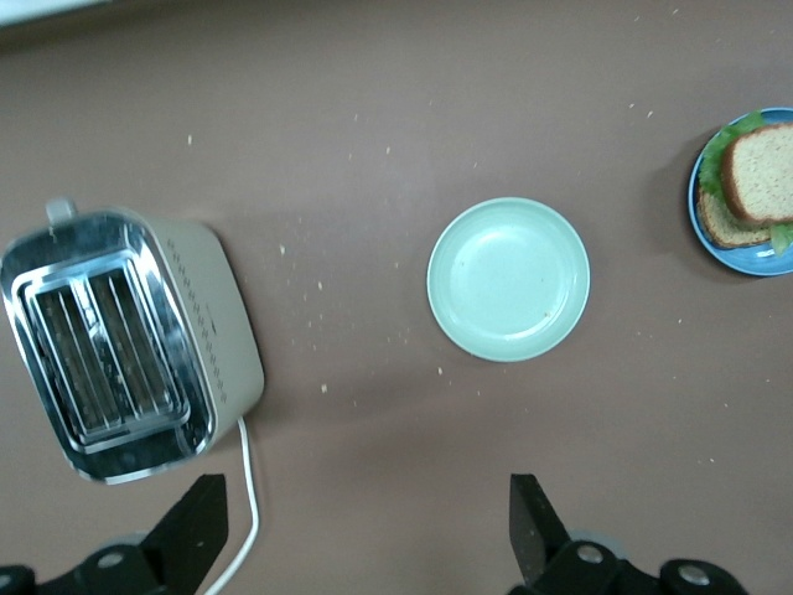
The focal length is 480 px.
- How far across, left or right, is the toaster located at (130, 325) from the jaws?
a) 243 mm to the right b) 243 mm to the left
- b) 243 mm to the left
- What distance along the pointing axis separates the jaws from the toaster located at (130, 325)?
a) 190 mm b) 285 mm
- b) 285 mm
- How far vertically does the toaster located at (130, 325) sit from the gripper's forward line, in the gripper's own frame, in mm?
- 16 mm up.
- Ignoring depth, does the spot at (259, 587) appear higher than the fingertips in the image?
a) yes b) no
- b) no
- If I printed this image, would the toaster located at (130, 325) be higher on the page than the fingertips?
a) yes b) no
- a) yes
